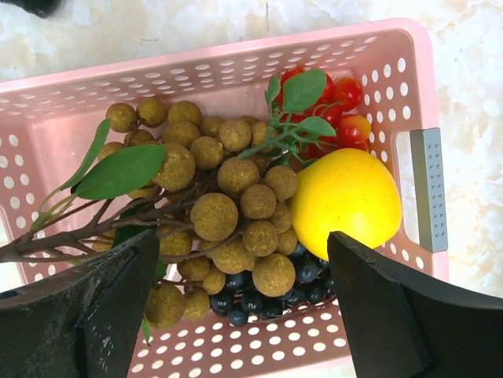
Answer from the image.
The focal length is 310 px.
Q: Which direction in the picture, left or right, would the lemon travel if it were pushed directly toward the gripper?
A. right B. left
A: B
Q: If the gripper's lateral error is its position minus the lemon's, with leftward positive in the camera view, is that error positive or negative?
A. positive B. negative
A: A
Q: If a spotlight crossed the photo starting at the right edge, would it light the pink basket at pixel [51, 113] before or after lighting the centre?
A. after B. before
A: A
Q: Would pulling the pink basket at pixel [51, 113] to the right bring it closer to the centre of the photo?
A. no B. yes
A: B
